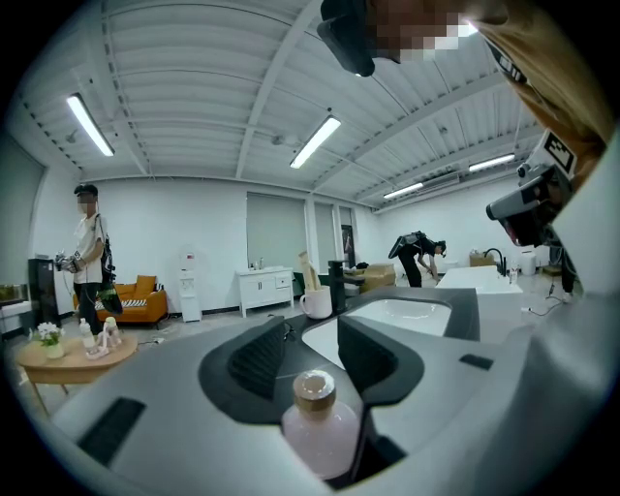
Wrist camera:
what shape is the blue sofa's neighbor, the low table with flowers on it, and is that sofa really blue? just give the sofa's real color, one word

Orange

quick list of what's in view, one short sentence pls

A bottle, a mug, a white sink, a sofa, a wooden table with flowers, a white cabinet and a few people.

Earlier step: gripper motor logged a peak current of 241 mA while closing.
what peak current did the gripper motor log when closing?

241 mA

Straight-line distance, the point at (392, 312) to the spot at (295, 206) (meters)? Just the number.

3.4

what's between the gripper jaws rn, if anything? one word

Bottle

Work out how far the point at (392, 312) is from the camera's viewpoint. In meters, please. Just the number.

0.5

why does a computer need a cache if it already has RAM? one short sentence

Cache is much faster than RAM, so keeping often-used data there saves the CPU from waiting.

